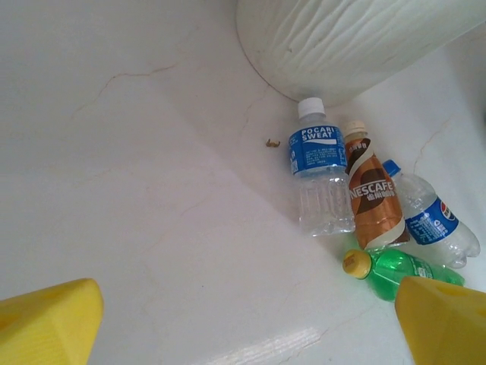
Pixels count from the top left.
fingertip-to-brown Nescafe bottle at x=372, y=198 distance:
11.4 inches
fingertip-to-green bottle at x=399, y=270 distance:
11.8 inches
